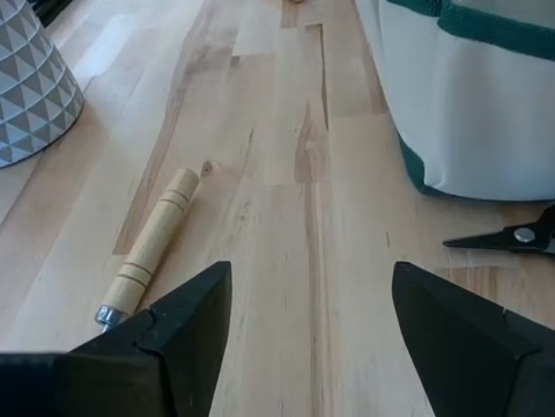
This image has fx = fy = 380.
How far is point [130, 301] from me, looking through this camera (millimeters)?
Somewhere near 188 millimeters.

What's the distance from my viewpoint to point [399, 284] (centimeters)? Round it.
That's 10 centimeters.

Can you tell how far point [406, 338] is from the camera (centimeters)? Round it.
It's roughly 10 centimeters from the lens.

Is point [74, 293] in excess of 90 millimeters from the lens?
yes

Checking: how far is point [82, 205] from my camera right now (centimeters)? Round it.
The depth is 26 centimeters.

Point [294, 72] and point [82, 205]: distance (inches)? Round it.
Straight line: 8 inches.

